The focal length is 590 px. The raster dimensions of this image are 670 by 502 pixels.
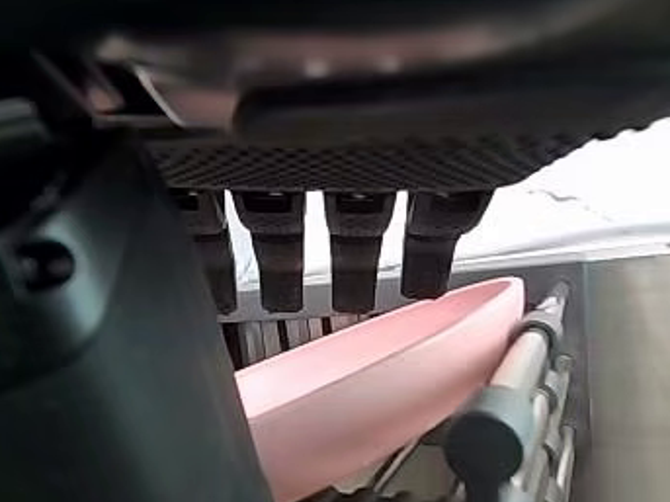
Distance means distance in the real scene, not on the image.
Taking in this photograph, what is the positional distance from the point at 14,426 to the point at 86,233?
0.016 m

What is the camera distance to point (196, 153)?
0.067m

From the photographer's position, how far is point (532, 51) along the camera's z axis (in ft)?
0.168

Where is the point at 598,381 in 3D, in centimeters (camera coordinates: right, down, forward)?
(10.3, 5.2, 22.9)

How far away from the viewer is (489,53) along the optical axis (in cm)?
5.1

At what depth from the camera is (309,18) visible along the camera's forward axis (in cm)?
4.8

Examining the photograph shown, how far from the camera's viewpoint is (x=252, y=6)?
1.85 inches

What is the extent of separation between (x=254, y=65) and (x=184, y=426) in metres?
0.031

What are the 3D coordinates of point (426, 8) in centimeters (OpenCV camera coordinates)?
(0.7, -1.8, 4.8)

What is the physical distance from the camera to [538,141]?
0.066 metres

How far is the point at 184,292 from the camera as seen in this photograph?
5.6 centimetres

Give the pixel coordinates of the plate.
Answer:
[368, 385]

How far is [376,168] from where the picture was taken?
7.5 cm

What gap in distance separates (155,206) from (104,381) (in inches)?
0.71
